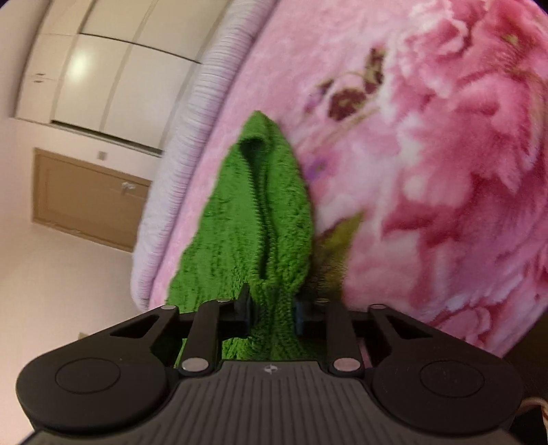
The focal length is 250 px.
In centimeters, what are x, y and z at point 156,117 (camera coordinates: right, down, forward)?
(-99.9, -99.3, 187.8)

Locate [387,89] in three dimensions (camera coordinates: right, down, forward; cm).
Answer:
(6.5, -8.2, 11.9)

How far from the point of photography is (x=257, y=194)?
0.636 feet

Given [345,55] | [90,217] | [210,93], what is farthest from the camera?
[90,217]

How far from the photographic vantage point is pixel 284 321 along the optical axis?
115 millimetres

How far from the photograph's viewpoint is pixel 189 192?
86.2 centimetres

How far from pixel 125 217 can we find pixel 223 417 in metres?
2.687

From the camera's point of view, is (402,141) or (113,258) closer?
(402,141)

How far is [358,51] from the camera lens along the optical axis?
0.155 metres

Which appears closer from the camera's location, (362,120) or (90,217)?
(362,120)

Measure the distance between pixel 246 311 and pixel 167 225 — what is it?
1021 mm

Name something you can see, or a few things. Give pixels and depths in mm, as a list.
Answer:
- blanket [428,171]: 93 mm
- pale lilac ribbed quilt [192,144]: 867 mm
- brown door [86,195]: 2054 mm
- sweater [253,212]: 178 mm

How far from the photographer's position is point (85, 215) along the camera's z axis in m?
2.158

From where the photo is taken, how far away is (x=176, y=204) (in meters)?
0.979

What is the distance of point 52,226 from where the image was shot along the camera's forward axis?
2093 millimetres

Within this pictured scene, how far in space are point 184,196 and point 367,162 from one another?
3.103ft

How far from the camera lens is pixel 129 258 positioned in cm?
242.0

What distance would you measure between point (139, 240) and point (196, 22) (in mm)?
1788
